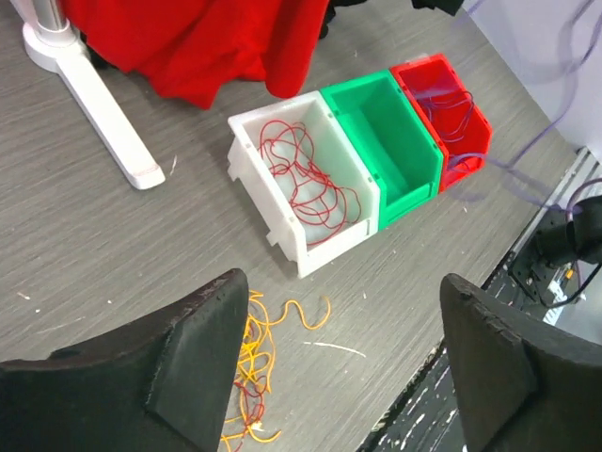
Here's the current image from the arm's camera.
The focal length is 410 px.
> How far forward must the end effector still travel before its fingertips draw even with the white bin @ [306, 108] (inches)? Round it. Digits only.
13
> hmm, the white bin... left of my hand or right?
left
